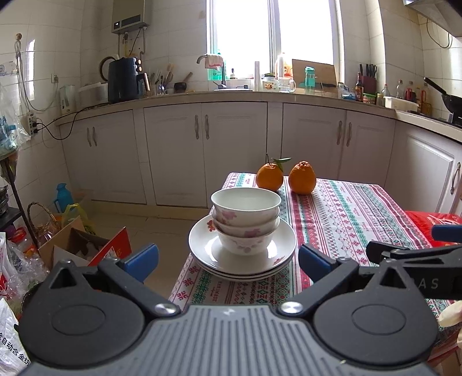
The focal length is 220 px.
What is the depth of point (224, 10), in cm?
129.9
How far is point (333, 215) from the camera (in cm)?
49.5
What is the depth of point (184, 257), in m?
1.18
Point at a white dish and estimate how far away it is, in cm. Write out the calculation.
Pixel: (238, 200)
Edge pixels: (214, 208), (279, 204)
Apparent span = √((279 - 214)² + (208 - 204)²) = 65 px
True span ≈ 10.3 cm
Distance = focal length × true span / apparent span = 220 × 10.3 / 65 = 34.9 cm
